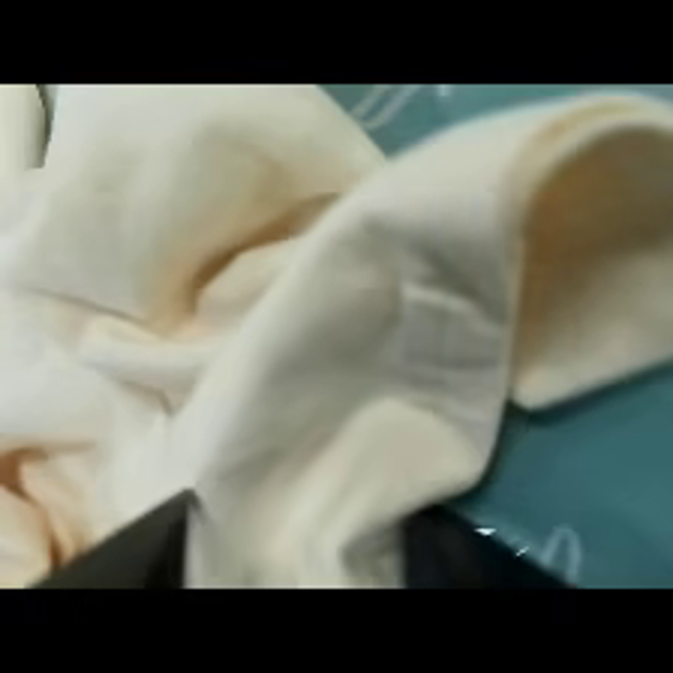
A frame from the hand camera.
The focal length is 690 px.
depth to the point at (668, 407) (inches): 4.0
